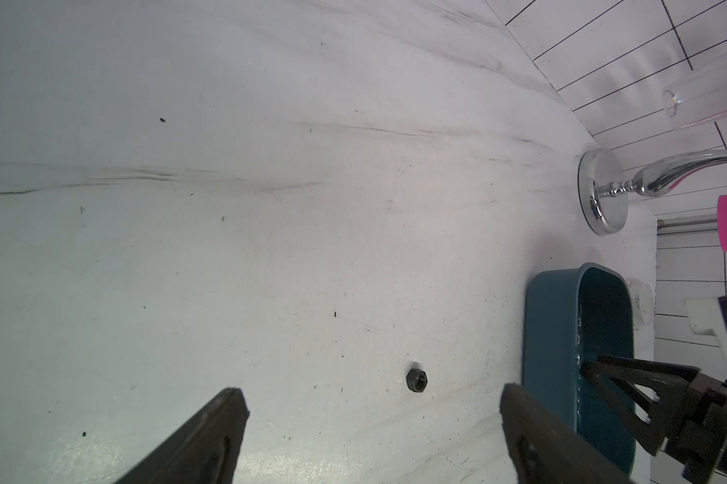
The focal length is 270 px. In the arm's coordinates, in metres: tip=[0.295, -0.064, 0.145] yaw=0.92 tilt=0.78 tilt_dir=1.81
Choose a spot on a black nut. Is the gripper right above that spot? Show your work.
Black nut: at (417, 377)
Spot straight below the gripper: (269, 331)
Error right in the picture ~ 0.136 m
Error up in the picture ~ -0.051 m
Picture right, in the arm's axes = (cos(yaw), sin(yaw)) = (cos(0.92), sin(0.92)) = (0.606, 0.796)
Picture up, in the arm's axes = (-sin(yaw), cos(yaw)) = (-0.796, 0.606)
Move = error right * picture right + error up * picture up = 0.136 * (0.606, 0.796) + (-0.051) * (-0.796, 0.606) = (0.123, 0.077) m
New position = tip + move = (0.295, -0.064) + (0.123, 0.077) = (0.418, 0.013) m
Length of the move = sqrt(0.123**2 + 0.077**2) = 0.145 m
Lined up (within 0.02 m)? 0.145 >= 0.02, so no
